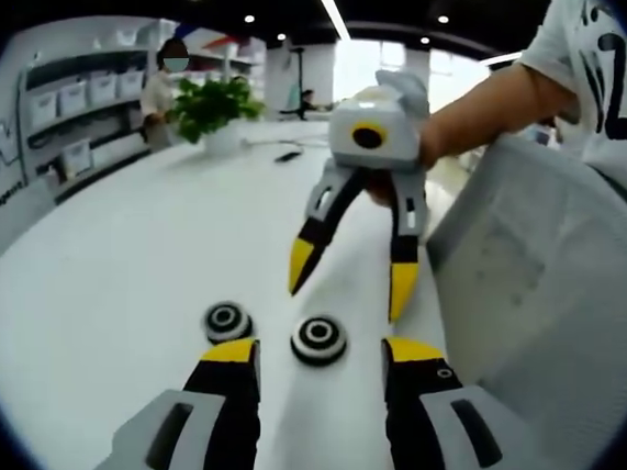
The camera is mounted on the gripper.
### Check whether the distance from the camera to point (149, 244) exceeds 400 mm.
No

### What is the distance between the camera and point (482, 105) (mm)?
200

### Please verify whether the lens is less than 7000 mm from point (473, 58).
Yes

### Find the distance between point (164, 187) and the camera. Measure in mm.
518

### how much further is point (405, 42) than point (271, 164) from the cam
Measure in mm.
2809

